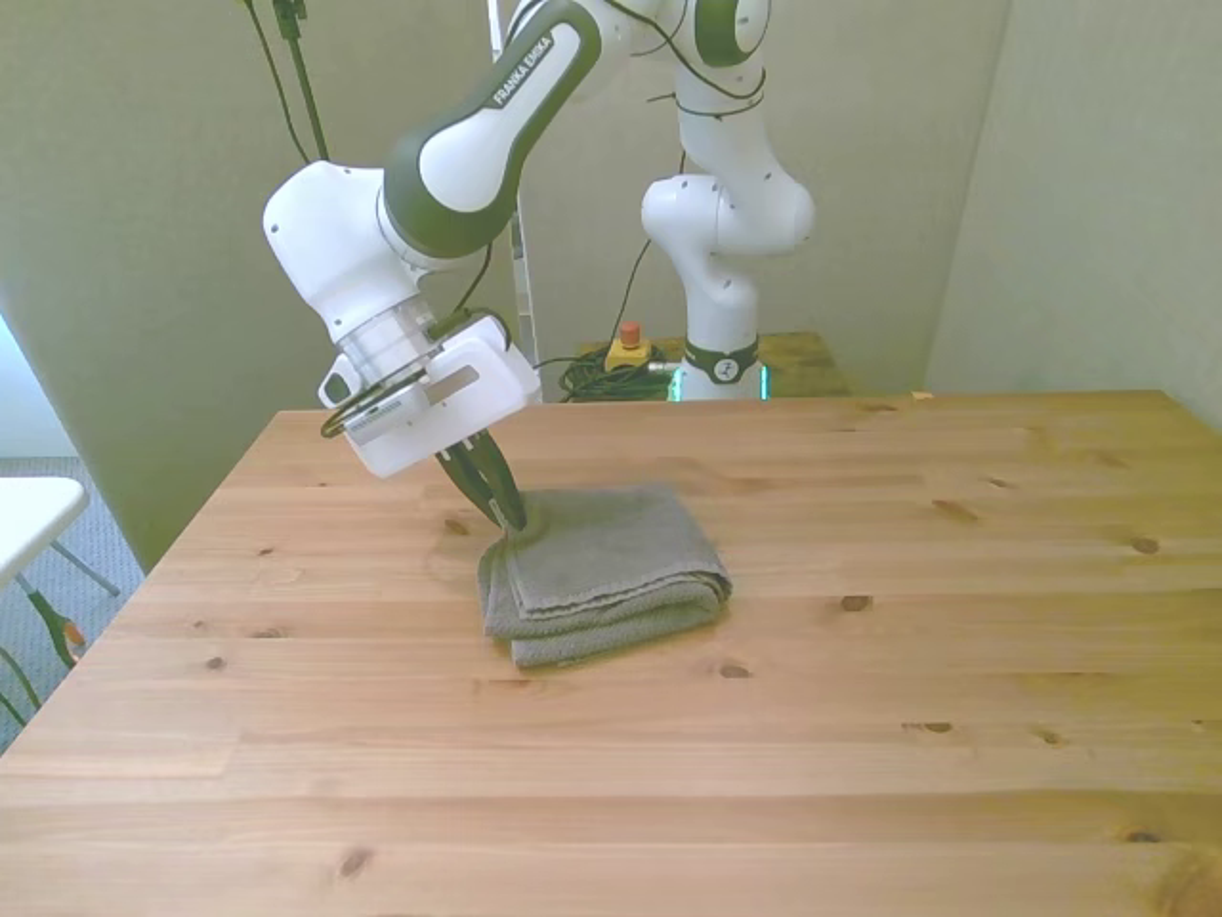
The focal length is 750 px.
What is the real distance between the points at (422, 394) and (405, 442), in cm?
5.5
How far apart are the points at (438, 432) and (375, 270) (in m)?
0.147
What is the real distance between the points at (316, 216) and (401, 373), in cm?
13.9
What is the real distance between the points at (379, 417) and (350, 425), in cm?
3.1
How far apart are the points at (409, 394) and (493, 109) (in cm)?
24.5
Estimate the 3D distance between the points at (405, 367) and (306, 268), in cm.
10.9
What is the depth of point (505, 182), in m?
0.577
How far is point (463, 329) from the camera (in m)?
0.628
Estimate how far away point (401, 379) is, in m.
0.641
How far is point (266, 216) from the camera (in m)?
0.600
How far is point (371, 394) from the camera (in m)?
0.666
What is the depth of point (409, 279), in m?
0.647
